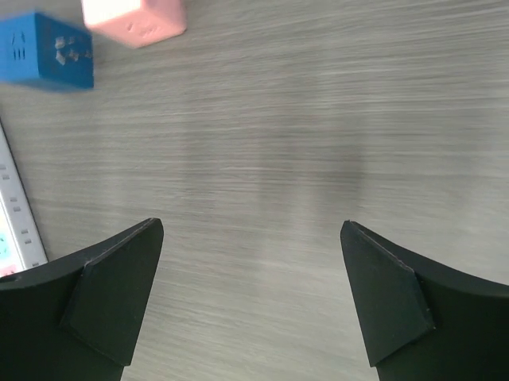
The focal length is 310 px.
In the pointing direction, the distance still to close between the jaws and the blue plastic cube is 198 mm.
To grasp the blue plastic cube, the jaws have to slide left.
